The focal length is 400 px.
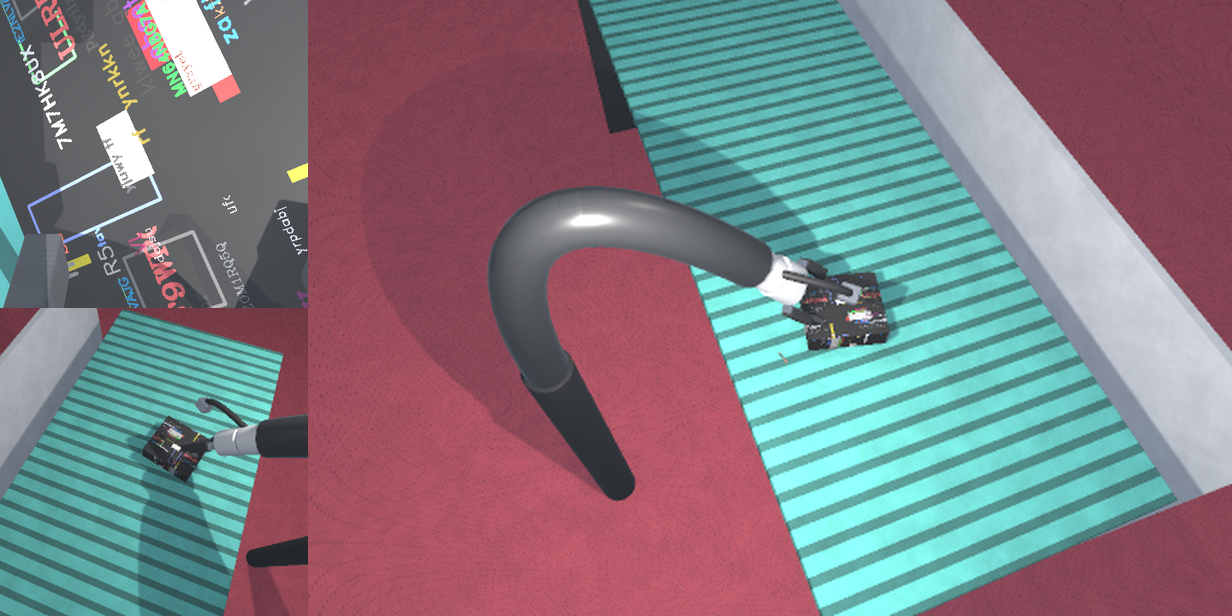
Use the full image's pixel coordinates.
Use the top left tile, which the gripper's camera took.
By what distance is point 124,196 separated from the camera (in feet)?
0.448

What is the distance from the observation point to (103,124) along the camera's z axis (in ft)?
0.452

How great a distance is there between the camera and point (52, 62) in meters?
0.144

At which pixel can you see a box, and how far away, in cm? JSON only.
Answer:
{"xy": [193, 146], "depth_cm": 12.6}

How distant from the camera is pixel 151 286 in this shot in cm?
13.5

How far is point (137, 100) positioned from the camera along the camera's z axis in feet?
0.433

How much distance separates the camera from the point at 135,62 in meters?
0.131
